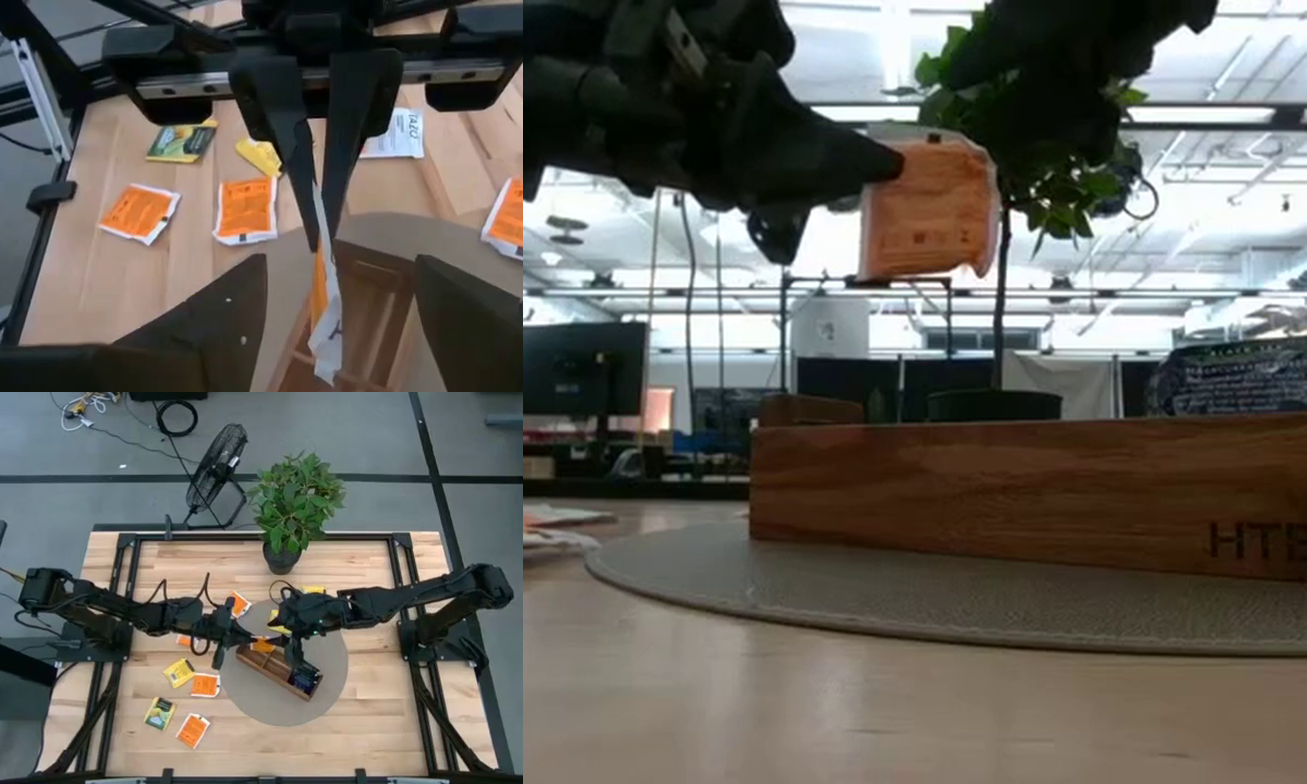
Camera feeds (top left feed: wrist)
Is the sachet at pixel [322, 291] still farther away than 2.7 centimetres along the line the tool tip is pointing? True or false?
False.
